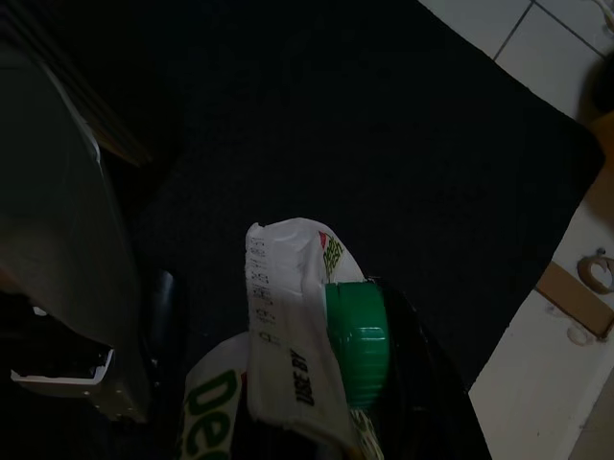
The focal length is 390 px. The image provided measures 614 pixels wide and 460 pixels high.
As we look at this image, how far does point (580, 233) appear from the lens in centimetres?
58.4

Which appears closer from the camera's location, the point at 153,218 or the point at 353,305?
the point at 353,305

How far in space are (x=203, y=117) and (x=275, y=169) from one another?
12.0 cm

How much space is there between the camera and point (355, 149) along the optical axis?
559 mm

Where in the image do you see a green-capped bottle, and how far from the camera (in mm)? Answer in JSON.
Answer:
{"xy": [354, 339], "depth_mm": 69}

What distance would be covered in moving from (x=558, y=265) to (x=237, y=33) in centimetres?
58.0

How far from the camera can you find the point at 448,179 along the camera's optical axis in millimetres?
571

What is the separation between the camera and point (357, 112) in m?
0.57

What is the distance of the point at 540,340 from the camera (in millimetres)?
547

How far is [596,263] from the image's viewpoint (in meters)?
0.58

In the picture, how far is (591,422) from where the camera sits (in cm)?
52.7

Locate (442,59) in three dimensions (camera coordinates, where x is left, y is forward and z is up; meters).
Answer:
(-0.212, 0.604, 0.256)

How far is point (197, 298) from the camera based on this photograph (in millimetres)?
488

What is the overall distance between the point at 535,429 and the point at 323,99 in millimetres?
538

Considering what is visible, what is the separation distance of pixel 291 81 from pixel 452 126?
0.821ft

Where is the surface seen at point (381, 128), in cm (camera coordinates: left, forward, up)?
(-10.9, 57.0, 13.9)

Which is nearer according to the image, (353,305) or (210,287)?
(353,305)

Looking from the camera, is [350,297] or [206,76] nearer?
[350,297]
